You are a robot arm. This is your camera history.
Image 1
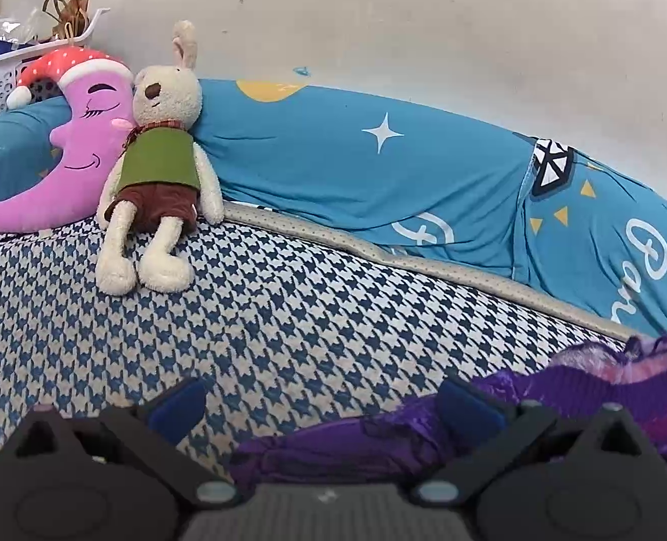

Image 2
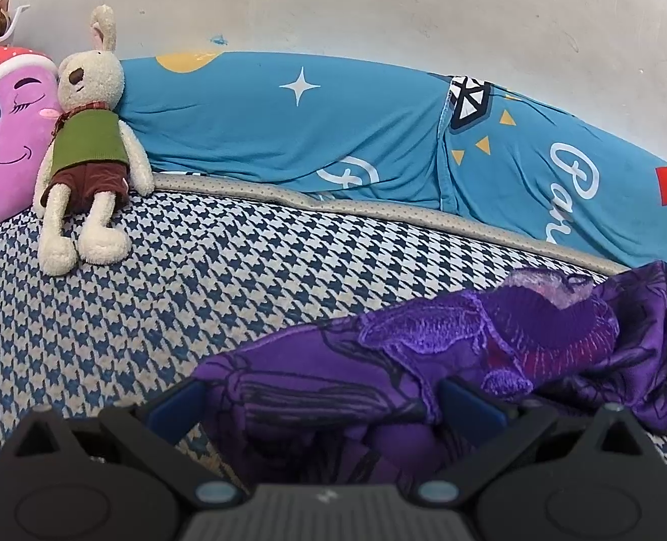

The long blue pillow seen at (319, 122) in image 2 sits 445mm from the camera.
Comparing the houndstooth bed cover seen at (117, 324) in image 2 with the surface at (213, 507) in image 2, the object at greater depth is the houndstooth bed cover seen at (117, 324) in image 2.
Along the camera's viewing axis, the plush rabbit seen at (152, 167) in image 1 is 408mm out.
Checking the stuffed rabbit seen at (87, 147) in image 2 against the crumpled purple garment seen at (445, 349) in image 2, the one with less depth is the crumpled purple garment.
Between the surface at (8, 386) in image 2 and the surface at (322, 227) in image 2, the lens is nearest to the surface at (8, 386) in image 2.
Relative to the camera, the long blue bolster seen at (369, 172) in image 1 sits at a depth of 449mm.
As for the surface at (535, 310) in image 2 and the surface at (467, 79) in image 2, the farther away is the surface at (467, 79) in image 2.
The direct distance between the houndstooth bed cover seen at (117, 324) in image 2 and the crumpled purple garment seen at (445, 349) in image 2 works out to 274mm.
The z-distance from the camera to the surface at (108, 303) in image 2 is 306mm.
